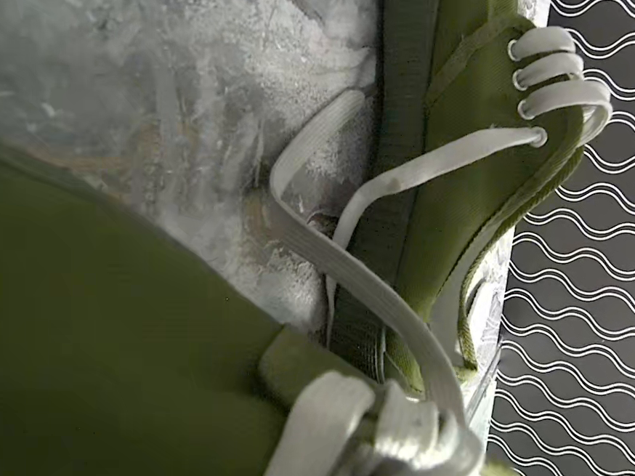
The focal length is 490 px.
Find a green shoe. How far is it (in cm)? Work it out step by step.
Location: (492, 108)
Endpoints: (383, 82), (604, 124)
Apparent size = sqrt((604 - 383)**2 + (124 - 82)**2) = 225 px
Physical size ~ 9.5 cm
Depth = focal length * physical size / apparent size = 490 * 9.5 / 225 = 20.7 cm
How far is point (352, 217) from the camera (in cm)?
21.6
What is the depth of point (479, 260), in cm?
22.1
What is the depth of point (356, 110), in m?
0.22
